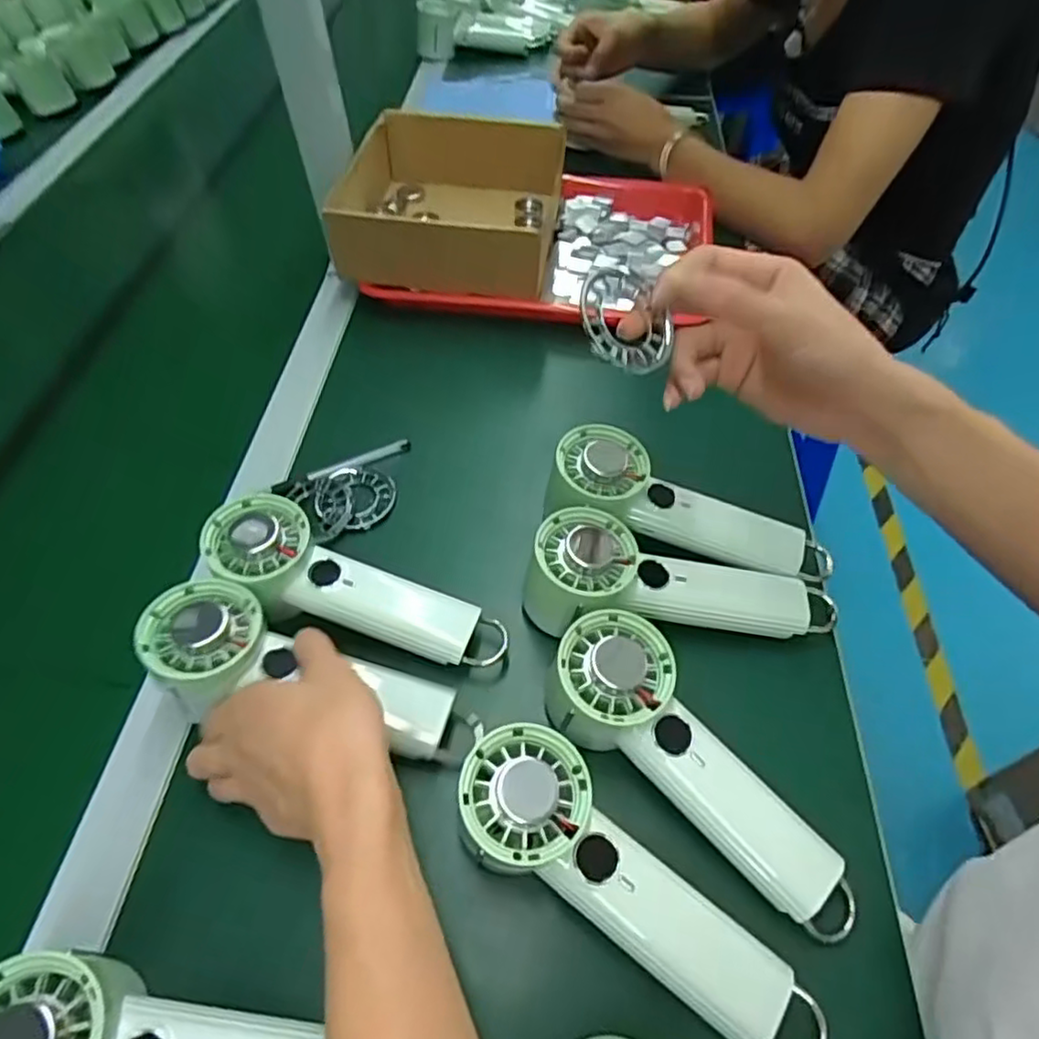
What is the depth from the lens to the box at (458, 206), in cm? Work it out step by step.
Opposite edges: (325, 203), (560, 202)
Real span across the view ≈ 24.1 cm
Apparent span = √((560 − 325)² + (203 − 202)²) = 235 px
Focal length ≈ 660 px
Distance from the camera = focal length × real span ÷ apparent span = 660 × 24.1 ÷ 235 = 67.7 cm
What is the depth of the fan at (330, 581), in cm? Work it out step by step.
Opposite edges: (216, 509), (491, 666)
Real span across the view ≈ 20.1 cm
Apparent span = √((491 − 216)² + (666 − 509)²) = 317 px
Distance from the camera = focal length × real span ÷ apparent span = 660 × 20.1 ÷ 317 = 41.8 cm
